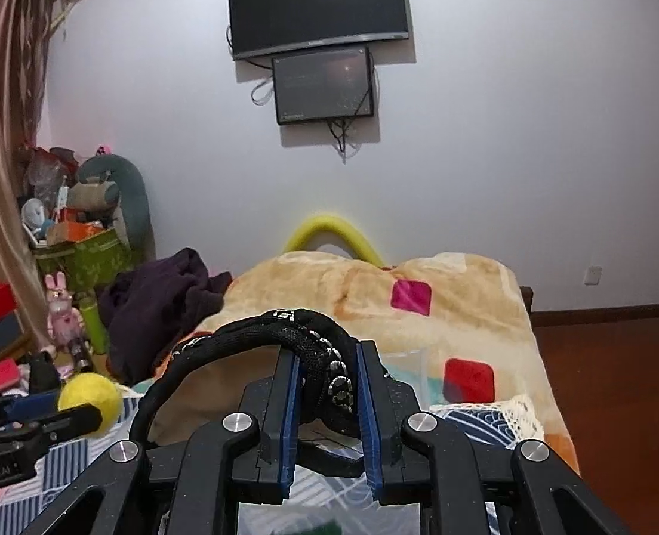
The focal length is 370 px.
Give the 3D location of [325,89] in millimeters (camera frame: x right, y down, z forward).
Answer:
(-15, -682, 1298)

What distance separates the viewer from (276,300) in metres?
0.796

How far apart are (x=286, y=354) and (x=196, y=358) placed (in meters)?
0.040

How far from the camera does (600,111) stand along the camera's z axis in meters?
1.156

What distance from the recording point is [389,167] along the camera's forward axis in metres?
1.439

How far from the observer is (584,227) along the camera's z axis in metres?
1.353

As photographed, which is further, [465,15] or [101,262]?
[101,262]

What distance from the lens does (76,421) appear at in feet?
0.535

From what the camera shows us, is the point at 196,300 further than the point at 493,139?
No

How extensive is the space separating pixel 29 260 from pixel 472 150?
2075 mm

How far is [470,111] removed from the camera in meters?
1.293

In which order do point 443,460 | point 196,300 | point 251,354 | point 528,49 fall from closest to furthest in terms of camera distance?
point 443,460 → point 251,354 → point 196,300 → point 528,49

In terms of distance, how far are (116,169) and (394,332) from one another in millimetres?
1582

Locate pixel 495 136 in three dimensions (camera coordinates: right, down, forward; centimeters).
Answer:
(66.5, -52.1, 130.9)

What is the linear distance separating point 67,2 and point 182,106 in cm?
122.2

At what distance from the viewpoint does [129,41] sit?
139.6 cm

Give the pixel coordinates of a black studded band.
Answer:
(317, 345)

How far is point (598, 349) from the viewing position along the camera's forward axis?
4.256 ft
